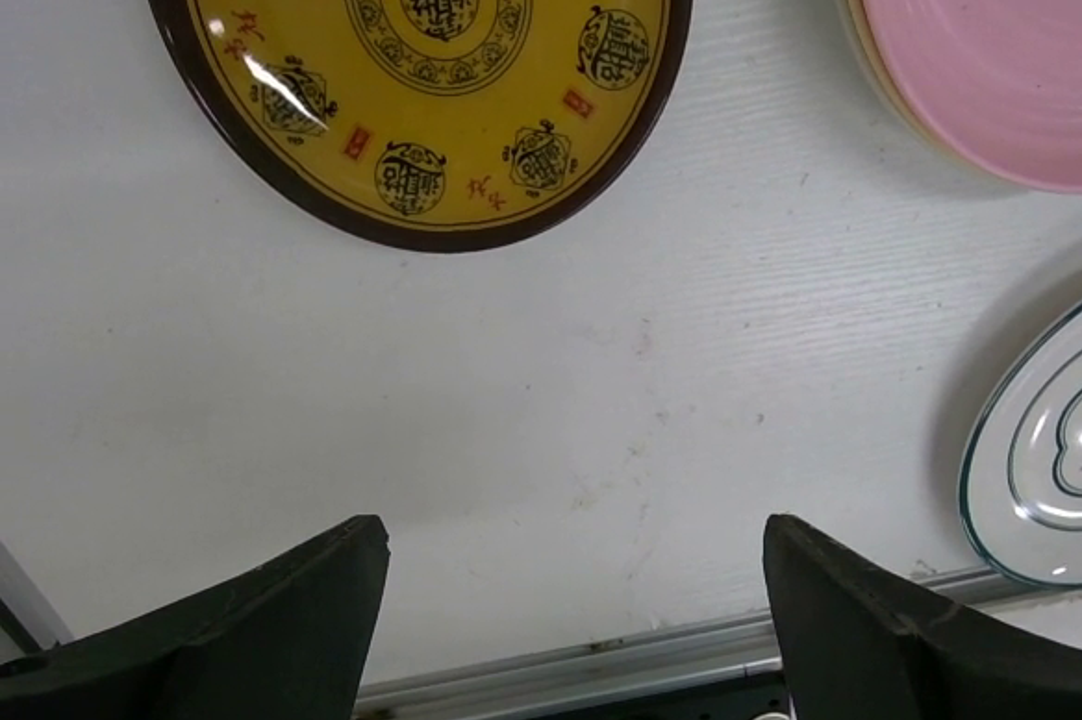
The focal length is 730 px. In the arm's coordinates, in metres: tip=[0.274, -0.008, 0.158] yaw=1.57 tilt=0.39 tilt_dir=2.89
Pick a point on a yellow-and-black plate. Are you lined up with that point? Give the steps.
Yellow-and-black plate: at (438, 124)
Going straight down, the gripper lands at: (543, 308)
Offset right in the picture ≈ -0.031 m
Offset up in the picture ≈ 0.066 m
Picture right, in the arm's axes = (cos(yaw), sin(yaw)) = (cos(1.57), sin(1.57)) = (0.001, 1.000)
Picture up, in the arm's axes = (-sin(yaw), cos(yaw)) = (-1.000, 0.001)
Move = offset right × picture right + offset up × picture up = -0.031 × (0.001, 1.000) + 0.066 × (-1.000, 0.001) = (-0.066, -0.031) m
New position = tip + move = (0.274, -0.008) + (-0.066, -0.031) = (0.208, -0.039) m
Distance to move = √((-0.066)² + (-0.031)²) = 0.073 m
Lined up (within 0.02 m)? 0.073 ≥ 0.02, so no
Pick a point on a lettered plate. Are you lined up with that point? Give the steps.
Lettered plate: at (1071, 482)
Going straight down, the gripper lands at: (543, 308)
Offset right in the picture ≈ 0.255 m
Offset up in the picture ≈ -0.102 m
Picture right, in the arm's axes = (cos(yaw), sin(yaw)) = (cos(1.57), sin(1.57)) = (0.001, 1.000)
Picture up, in the arm's axes = (-sin(yaw), cos(yaw)) = (-1.000, 0.001)
Move = offset right × picture right + offset up × picture up = 0.255 × (0.001, 1.000) + (-0.102) × (-1.000, 0.001) = (0.102, 0.255) m
New position = tip + move = (0.274, -0.008) + (0.102, 0.255) = (0.376, 0.247) m
Distance to move = √(0.102² + 0.255²) = 0.275 m
Lined up (within 0.02 m)? 0.275 ≥ 0.02, so no
